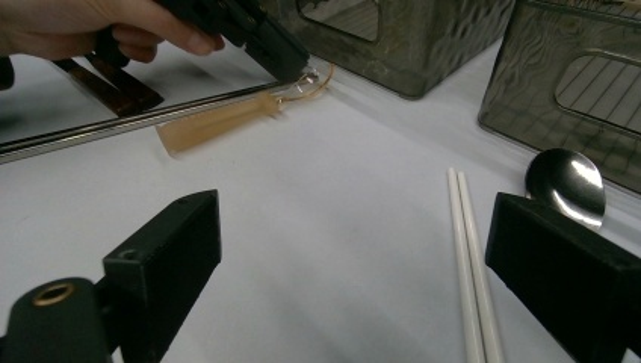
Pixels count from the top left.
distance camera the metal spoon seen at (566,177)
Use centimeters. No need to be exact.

roughly 16 centimeters

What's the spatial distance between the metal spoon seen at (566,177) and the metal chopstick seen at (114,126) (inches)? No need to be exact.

roughly 11 inches

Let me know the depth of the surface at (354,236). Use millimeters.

roughly 162 millimeters

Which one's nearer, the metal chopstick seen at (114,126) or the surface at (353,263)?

the surface at (353,263)

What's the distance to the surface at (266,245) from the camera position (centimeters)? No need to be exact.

roughly 16 centimeters

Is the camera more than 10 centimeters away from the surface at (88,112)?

yes

